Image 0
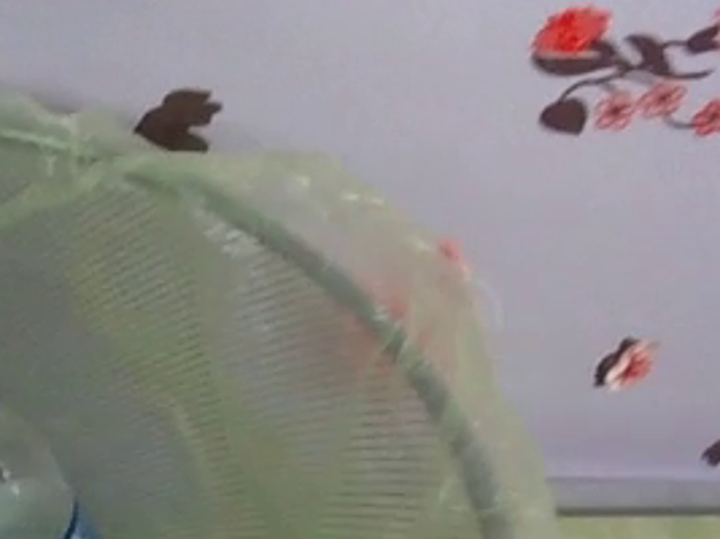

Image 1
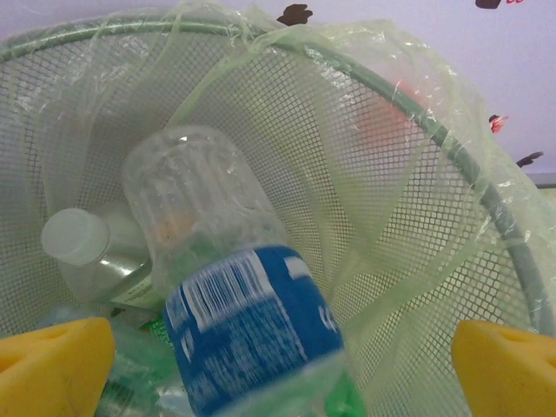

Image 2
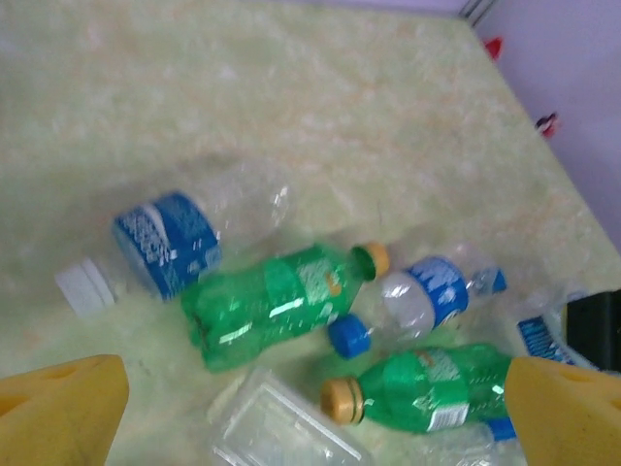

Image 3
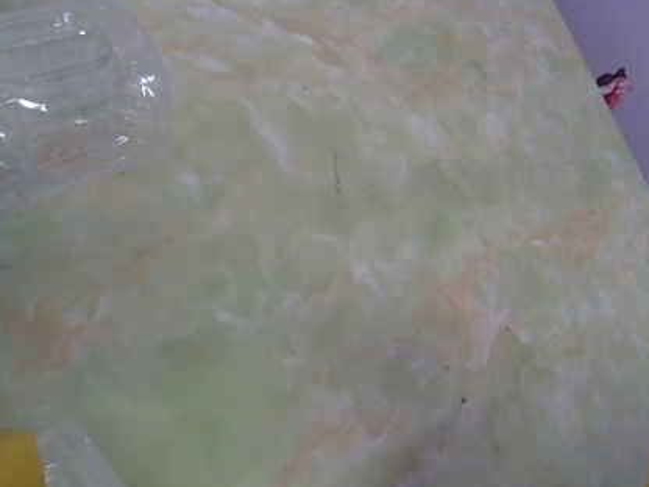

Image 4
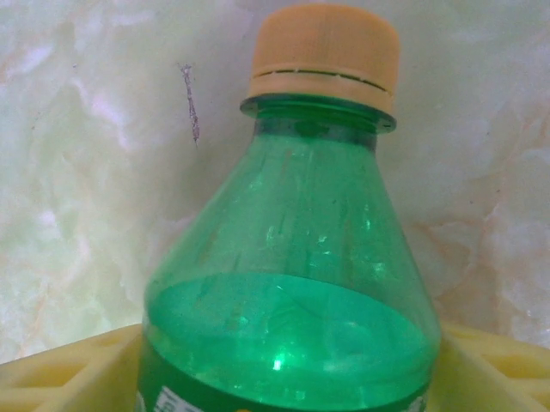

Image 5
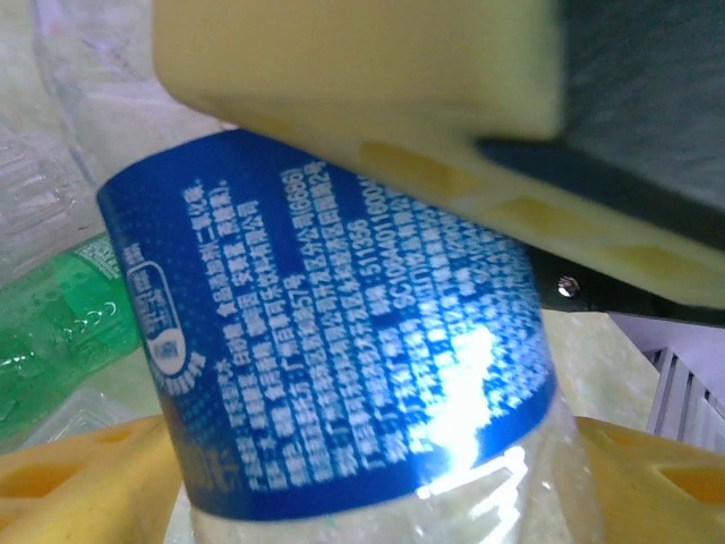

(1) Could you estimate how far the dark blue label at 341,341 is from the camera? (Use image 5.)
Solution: Around 47 mm.
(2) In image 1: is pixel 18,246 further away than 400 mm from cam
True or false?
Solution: False.
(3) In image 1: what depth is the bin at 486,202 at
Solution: Around 144 mm.
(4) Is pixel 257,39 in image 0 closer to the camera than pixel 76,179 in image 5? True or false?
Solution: False.
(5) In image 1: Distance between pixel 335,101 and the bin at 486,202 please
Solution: Around 89 mm.
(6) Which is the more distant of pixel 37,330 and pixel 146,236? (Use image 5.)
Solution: Pixel 37,330.
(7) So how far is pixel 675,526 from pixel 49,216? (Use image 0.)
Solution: Around 503 mm.
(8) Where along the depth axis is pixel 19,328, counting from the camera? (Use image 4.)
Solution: Around 154 mm.
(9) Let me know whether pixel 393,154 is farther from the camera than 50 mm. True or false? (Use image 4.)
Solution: True.
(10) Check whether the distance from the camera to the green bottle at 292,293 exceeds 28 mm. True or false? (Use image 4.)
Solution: True.
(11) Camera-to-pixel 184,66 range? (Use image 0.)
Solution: Around 425 mm.
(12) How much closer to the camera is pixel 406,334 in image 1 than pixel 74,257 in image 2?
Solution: 69 mm.
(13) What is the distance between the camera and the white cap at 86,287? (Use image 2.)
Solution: Around 215 mm.
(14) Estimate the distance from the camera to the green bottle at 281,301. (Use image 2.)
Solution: Around 246 mm.
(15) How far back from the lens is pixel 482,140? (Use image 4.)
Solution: Around 88 mm.
